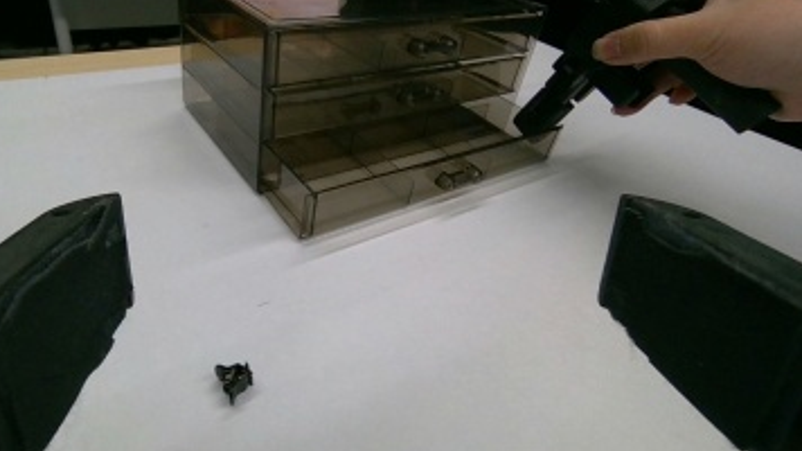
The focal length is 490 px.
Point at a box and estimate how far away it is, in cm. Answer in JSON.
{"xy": [354, 64], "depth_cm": 29.0}
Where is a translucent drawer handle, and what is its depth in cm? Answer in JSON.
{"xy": [440, 43], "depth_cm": 31.9}
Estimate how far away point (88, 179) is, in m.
0.295
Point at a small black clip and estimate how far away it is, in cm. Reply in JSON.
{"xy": [235, 375], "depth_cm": 19.5}
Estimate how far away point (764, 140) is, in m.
0.491
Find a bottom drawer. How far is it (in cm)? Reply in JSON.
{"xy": [345, 167], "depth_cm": 34.1}
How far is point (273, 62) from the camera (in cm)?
25.8
